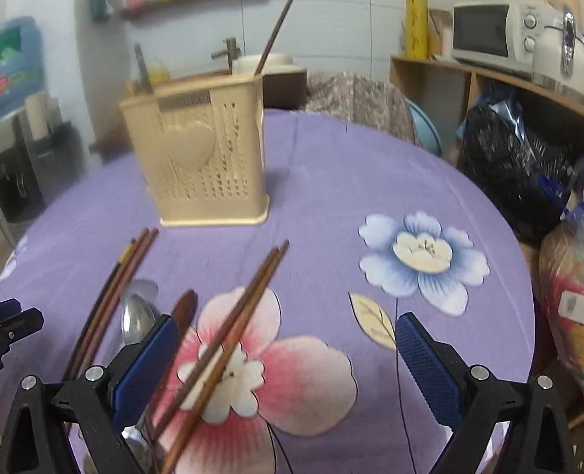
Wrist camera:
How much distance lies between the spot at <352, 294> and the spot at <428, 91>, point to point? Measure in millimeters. roughly 1300 mm
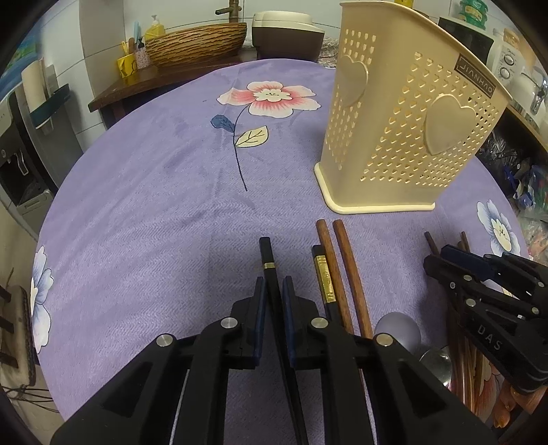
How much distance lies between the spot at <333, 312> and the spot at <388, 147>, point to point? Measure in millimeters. roughly 108 mm
